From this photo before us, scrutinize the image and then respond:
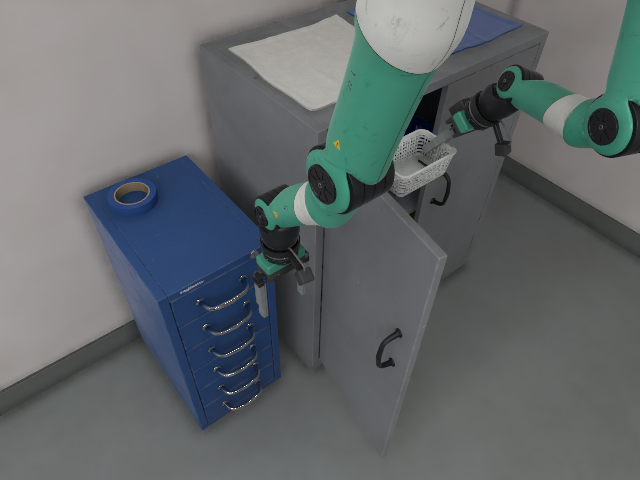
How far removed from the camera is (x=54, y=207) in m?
1.210

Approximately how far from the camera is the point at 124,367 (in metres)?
1.595

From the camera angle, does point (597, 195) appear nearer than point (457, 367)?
No

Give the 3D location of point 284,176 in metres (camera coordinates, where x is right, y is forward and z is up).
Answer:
(-0.080, 1.136, 0.143)

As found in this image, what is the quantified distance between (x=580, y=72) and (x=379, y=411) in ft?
4.734

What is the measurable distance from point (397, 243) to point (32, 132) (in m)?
0.809

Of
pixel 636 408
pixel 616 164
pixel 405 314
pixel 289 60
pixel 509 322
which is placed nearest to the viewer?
pixel 405 314

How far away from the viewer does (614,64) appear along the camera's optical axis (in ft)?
2.109

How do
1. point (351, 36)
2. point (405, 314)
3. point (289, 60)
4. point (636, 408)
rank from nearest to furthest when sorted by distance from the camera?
point (405, 314) < point (289, 60) < point (351, 36) < point (636, 408)

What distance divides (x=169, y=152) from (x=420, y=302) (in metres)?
0.806

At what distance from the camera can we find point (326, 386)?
61.63 inches

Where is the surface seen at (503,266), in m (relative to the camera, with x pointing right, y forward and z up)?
(0.700, 1.925, -0.101)

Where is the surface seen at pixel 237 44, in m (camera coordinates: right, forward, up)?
(-0.194, 1.189, 0.461)

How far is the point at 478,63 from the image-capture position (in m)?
1.156

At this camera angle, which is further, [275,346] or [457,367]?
[457,367]

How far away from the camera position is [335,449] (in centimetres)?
143.2

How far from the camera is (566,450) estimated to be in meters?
1.445

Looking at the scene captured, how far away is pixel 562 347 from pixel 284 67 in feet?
4.225

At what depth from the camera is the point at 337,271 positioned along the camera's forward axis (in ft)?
3.837

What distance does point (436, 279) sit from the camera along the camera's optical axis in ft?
2.651

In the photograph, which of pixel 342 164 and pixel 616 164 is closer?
pixel 342 164

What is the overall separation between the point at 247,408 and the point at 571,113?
119.0cm

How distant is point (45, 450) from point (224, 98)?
109.3 cm
